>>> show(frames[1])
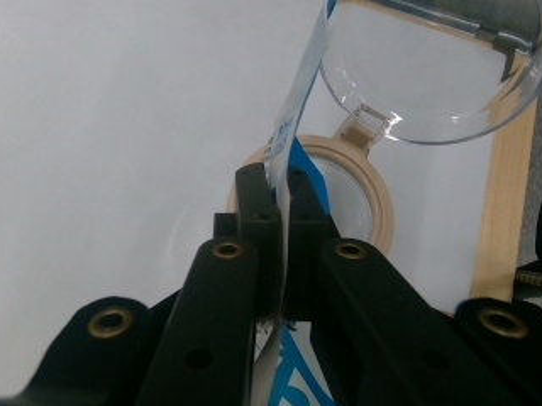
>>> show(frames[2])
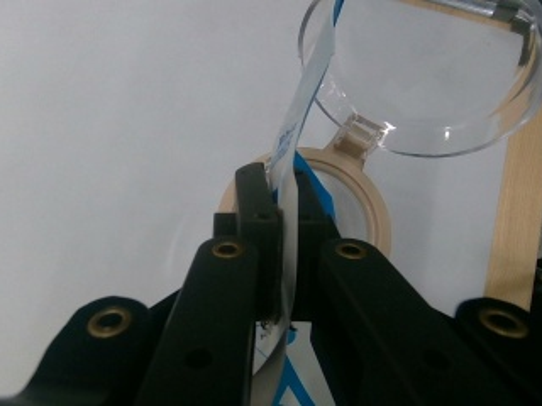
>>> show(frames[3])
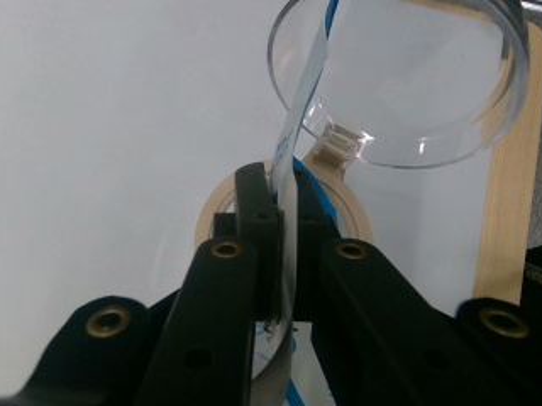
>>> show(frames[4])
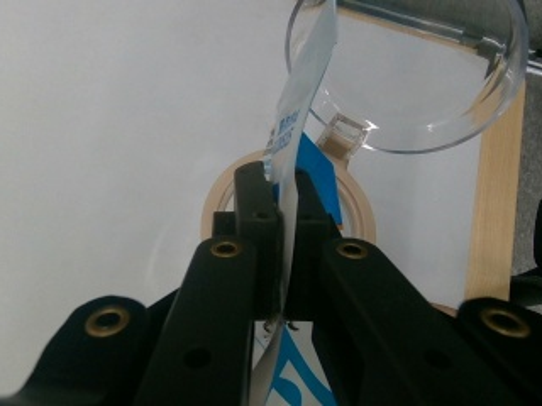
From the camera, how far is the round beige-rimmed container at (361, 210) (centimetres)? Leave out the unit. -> 17.5
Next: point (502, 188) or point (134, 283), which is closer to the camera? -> point (134, 283)
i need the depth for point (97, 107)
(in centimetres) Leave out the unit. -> 27.0
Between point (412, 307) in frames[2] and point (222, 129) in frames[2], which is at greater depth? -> point (222, 129) in frames[2]
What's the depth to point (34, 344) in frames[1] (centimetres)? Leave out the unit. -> 22.3
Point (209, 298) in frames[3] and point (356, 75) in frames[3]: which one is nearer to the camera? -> point (209, 298) in frames[3]
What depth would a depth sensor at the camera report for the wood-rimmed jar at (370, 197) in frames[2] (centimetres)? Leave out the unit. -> 17.4
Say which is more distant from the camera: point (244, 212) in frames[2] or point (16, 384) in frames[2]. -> point (16, 384) in frames[2]
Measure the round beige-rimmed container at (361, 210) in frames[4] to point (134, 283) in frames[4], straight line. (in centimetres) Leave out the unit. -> 15.5
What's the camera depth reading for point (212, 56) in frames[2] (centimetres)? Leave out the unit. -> 28.8
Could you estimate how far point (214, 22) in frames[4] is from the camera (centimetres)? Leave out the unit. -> 30.8
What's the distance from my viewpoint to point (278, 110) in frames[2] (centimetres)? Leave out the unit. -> 28.2
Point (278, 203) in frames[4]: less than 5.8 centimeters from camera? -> No
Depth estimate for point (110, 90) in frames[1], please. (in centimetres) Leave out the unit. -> 27.6
